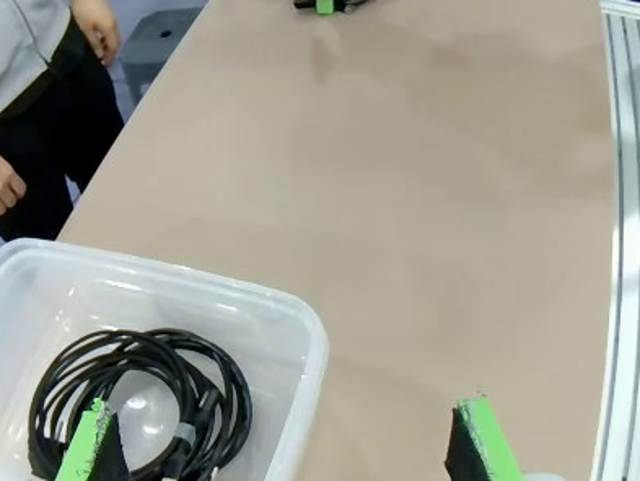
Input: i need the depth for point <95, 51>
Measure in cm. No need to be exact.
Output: roughly 102 cm
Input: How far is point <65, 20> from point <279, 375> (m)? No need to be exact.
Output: roughly 0.77 m
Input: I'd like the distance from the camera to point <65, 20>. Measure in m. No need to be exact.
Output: roughly 0.92 m
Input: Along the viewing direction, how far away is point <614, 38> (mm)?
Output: roughly 914 mm
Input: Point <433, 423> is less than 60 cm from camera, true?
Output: yes
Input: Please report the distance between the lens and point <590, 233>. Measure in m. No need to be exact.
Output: roughly 0.55 m
